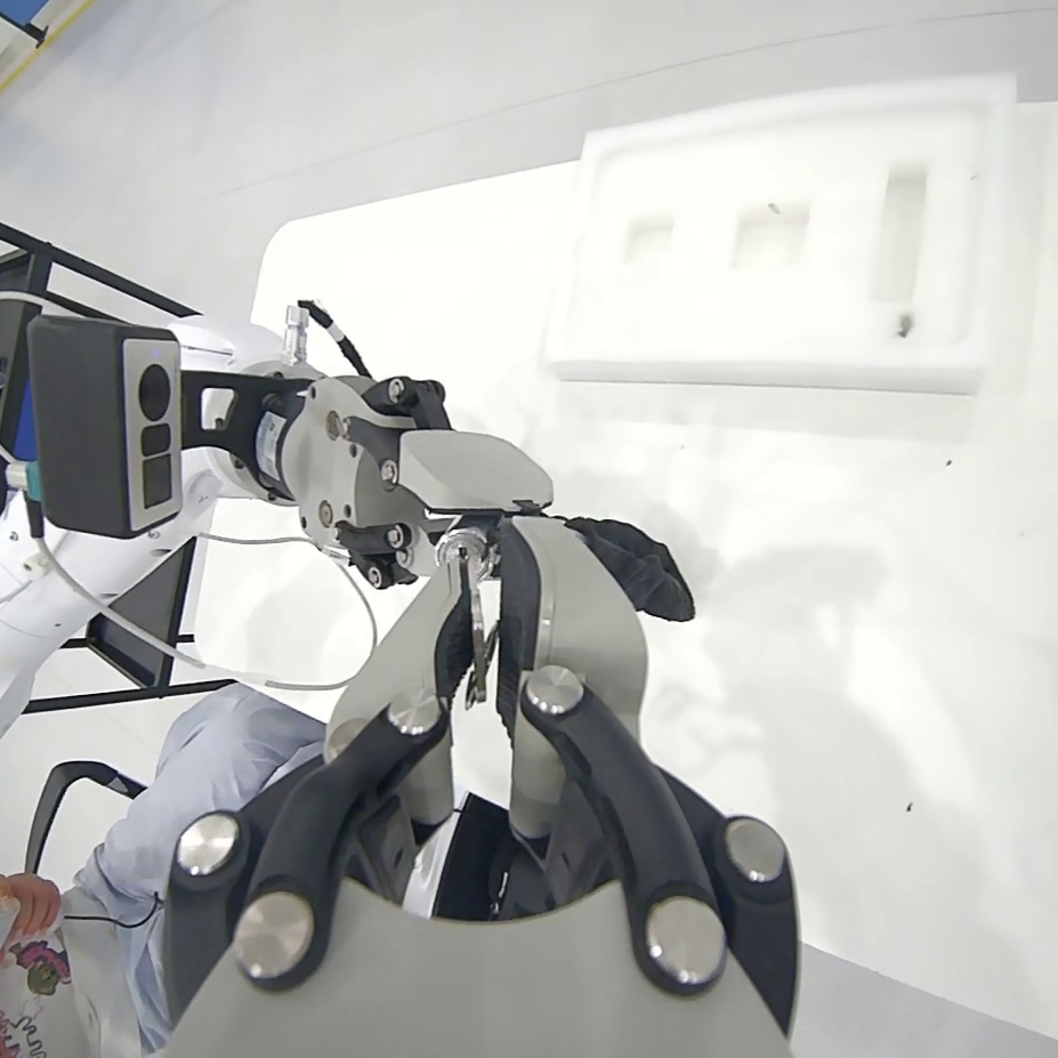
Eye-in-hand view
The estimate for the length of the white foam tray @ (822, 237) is 30.5 centimetres.
